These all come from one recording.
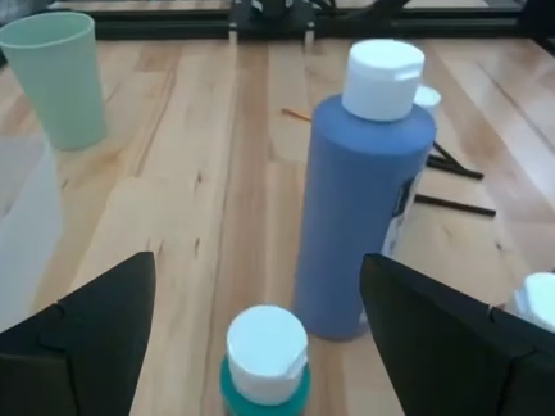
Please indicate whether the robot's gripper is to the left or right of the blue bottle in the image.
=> left
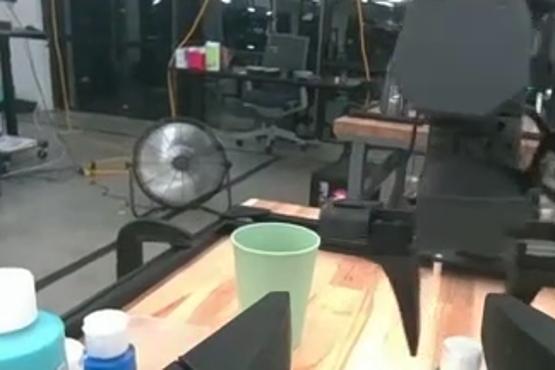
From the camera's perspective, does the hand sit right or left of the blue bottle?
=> right
